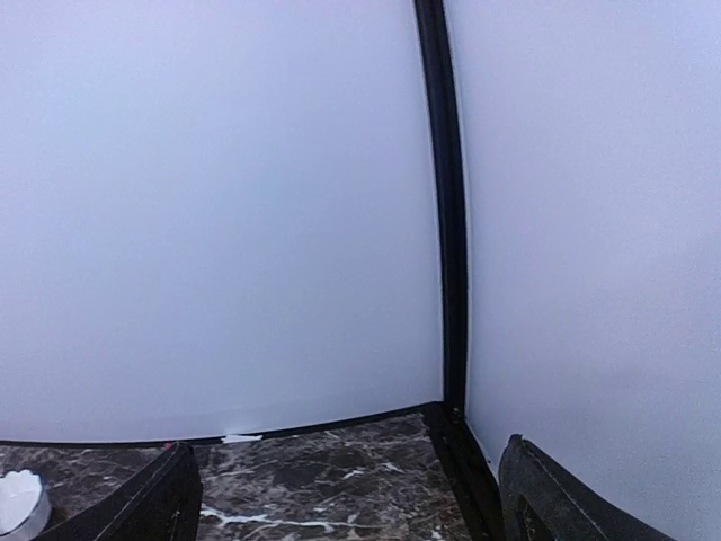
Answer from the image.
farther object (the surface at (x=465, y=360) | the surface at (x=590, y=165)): The surface at (x=465, y=360).
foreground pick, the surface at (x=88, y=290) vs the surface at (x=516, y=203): The surface at (x=516, y=203).
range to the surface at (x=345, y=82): 42.4cm.
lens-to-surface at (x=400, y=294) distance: 52.2cm.
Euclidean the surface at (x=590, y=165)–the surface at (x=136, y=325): 55.5cm.
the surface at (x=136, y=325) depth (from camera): 48.6cm.
